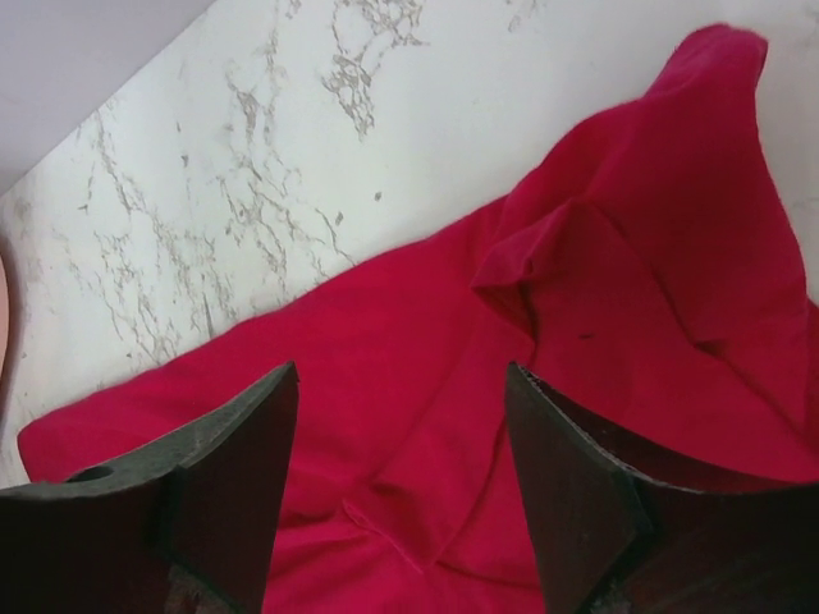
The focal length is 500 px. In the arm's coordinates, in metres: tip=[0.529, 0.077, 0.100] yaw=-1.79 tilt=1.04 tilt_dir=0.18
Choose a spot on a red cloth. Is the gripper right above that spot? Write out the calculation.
Red cloth: pixel (635, 274)
Spot straight below the gripper: (484, 366)
Error right in the picture ≈ 0.060 m
Error up in the picture ≈ 0.032 m
Picture right, in the arm's axes = (cos(yaw), sin(yaw)) = (cos(-1.79), sin(-1.79)) = (-0.217, -0.976)
Picture up, in the arm's axes = (-sin(yaw), cos(yaw)) = (0.976, -0.217)
Move = error right × picture right + error up × picture up = 0.060 × (-0.217, -0.976) + 0.032 × (0.976, -0.217) = (0.018, -0.066) m
Target = tip + move = (0.529, 0.077) + (0.018, -0.066) = (0.547, 0.011) m
Distance to move = √(0.018² + (-0.066)²) = 0.068 m
Lined up (within 0.02 m)? 0.068 ≥ 0.02, so no
